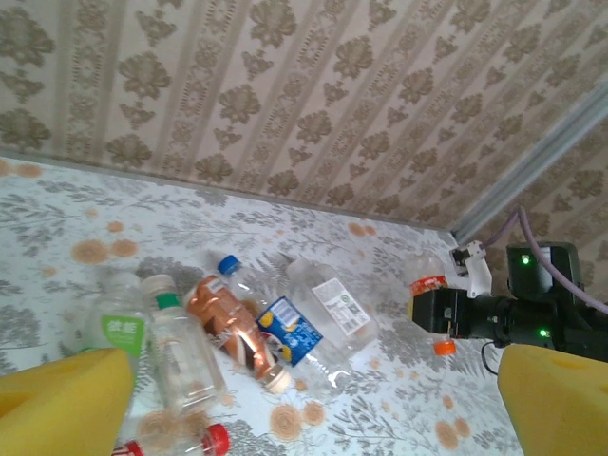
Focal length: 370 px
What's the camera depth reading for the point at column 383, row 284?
710 mm

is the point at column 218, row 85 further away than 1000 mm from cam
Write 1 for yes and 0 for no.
0

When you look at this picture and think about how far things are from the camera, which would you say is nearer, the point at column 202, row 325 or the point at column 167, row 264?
the point at column 202, row 325

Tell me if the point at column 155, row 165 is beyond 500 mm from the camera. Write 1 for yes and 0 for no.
1

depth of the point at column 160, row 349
389 mm

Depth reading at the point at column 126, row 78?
513 mm

